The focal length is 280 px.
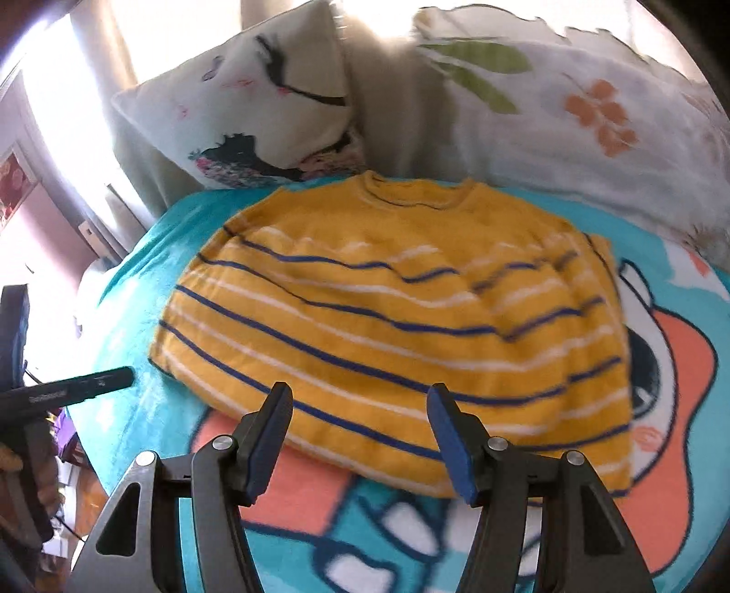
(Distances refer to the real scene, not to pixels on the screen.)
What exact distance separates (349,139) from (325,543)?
41.0 cm

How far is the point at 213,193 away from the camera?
0.445 meters

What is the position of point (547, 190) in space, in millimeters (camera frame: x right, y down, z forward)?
(210, -138, 244)

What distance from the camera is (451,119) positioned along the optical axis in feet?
0.814

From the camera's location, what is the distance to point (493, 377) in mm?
153

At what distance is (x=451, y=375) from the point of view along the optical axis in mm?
164

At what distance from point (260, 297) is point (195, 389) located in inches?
3.72

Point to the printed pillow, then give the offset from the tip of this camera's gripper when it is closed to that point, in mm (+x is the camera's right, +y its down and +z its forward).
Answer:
(237, 123), offset (-143, -255, 119)

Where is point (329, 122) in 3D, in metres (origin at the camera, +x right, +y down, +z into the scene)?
(-0.036, -0.220, 0.270)

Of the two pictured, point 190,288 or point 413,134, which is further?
point 413,134

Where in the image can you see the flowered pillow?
(570, 110)

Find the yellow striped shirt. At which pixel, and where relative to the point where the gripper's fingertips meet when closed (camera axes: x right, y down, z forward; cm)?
(393, 329), offset (2.0, -2.6, 5.8)

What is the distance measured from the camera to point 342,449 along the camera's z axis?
153 mm

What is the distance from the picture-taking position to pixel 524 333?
0.520 feet

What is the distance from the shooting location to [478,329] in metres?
0.169

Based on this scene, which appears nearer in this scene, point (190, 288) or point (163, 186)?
point (190, 288)

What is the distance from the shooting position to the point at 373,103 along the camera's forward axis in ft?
0.940

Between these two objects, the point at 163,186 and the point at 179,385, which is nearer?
the point at 179,385

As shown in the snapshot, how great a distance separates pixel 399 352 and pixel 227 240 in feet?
0.713

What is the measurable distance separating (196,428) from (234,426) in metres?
0.041
